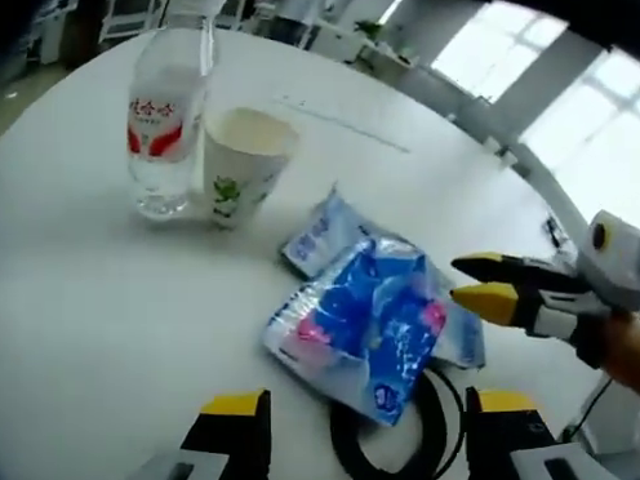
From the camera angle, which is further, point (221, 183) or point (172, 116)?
point (221, 183)

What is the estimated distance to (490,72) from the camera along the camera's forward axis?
8.322ft

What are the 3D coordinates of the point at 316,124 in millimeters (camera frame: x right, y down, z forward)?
(-10, -188, 418)

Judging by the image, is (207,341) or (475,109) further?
(475,109)

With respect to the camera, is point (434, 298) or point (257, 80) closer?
point (434, 298)

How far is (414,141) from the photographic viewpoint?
0.587m

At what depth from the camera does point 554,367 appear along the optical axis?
0.976 ft

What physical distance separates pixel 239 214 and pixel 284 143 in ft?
0.214

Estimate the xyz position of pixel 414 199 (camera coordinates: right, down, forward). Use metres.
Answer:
(0.141, -0.064, 0.395)

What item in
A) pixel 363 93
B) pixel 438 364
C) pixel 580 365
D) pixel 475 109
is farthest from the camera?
pixel 475 109

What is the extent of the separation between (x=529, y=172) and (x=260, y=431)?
2.933m

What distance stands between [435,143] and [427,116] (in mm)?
300

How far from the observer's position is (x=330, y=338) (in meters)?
0.171

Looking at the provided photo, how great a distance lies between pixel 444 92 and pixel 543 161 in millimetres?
1180

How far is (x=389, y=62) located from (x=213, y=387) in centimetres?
388.8

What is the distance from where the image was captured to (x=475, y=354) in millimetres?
212

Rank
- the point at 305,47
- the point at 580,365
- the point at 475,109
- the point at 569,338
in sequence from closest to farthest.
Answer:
the point at 569,338 < the point at 580,365 < the point at 475,109 < the point at 305,47

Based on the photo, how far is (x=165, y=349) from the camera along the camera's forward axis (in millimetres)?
144

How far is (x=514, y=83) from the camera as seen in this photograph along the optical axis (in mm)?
2186

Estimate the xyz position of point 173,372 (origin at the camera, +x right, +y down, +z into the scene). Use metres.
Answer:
(-0.093, 0.076, 0.137)

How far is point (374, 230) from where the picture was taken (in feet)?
0.935

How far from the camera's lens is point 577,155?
1.564m

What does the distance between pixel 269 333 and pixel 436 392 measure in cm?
14.8
